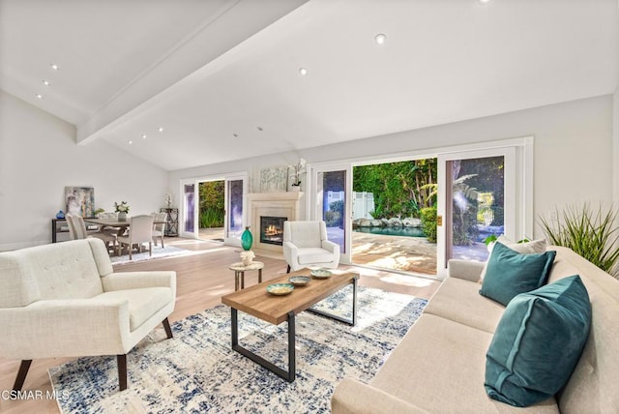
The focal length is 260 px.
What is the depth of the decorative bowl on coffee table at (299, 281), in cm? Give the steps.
Opposite edges: (288, 280), (310, 280)
Physical size ≈ 18.9 cm
Apparent size = 310 - 288 = 22 px
Depth = focal length · physical size / apparent size = 260 · 18.9 / 22 = 223.4 cm
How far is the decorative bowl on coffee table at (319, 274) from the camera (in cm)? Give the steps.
Opposite edges: (310, 274), (332, 274)
Physical size ≈ 20.9 cm
Apparent size = 332 - 310 = 22 px
Depth = focal length · physical size / apparent size = 260 · 20.9 / 22 = 247.0 cm
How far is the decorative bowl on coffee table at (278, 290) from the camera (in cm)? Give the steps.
Opposite edges: (266, 289), (294, 289)
Physical size ≈ 21.5 cm
Apparent size = 294 - 266 = 28 px
Depth = focal length · physical size / apparent size = 260 · 21.5 / 28 = 199.6 cm
